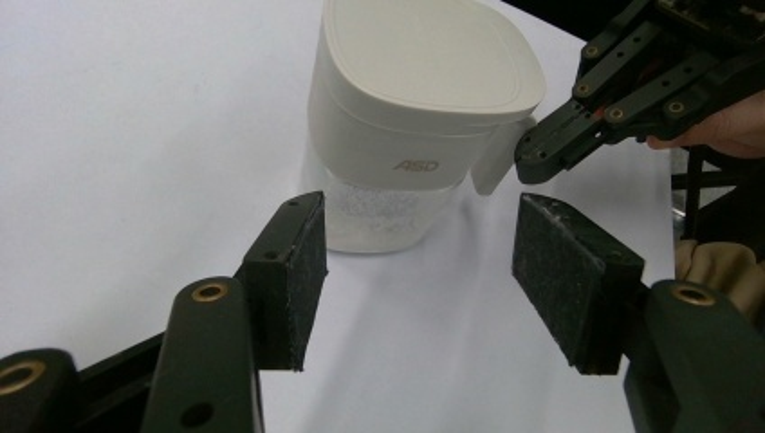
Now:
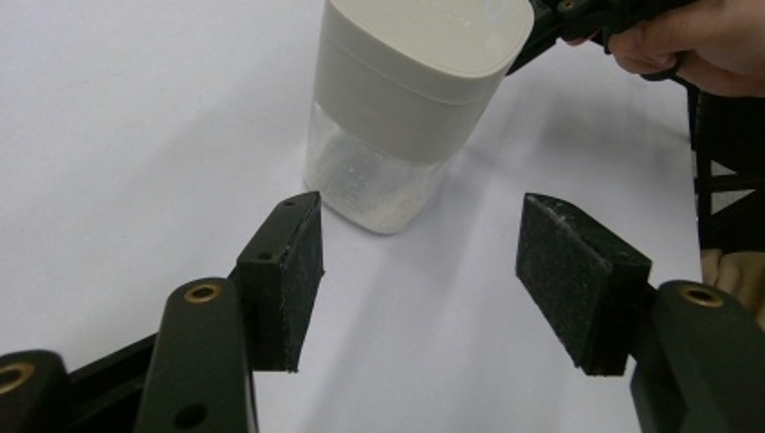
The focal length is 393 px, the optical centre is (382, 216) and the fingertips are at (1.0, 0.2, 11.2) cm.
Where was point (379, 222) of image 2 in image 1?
[379, 242]
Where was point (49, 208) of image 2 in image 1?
[50, 193]
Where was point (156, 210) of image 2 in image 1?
[156, 201]
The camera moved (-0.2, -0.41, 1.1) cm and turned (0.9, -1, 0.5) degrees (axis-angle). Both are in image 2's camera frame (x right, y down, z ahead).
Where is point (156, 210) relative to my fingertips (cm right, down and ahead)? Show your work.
Same point in image 1: (156, 201)
Lens distortion: small
With the camera's turn undone = (156, 201) rotated by (-0.9, 1, -0.5) degrees = (165, 209)
Parallax in x = 165 − 156 = 9 px, too small to triangulate
Estimated depth ≈ 20.1 cm
Right of the camera = (x − centre x) × depth / focal length = (156 − 382) × 20.1 / 393 = -11.6 cm
Down from the camera = (y − centre y) × depth / focal length = (210 − 216) × 20.1 / 393 = -0.3 cm
From the fingertips = (right, down, depth) − fingertips = (-11.6, -0.3, 20.1) − (1.0, 0.2, 11.2) = (-12.6, -0.5, 8.9) cm
Would the fingertips close on that exact spot? no
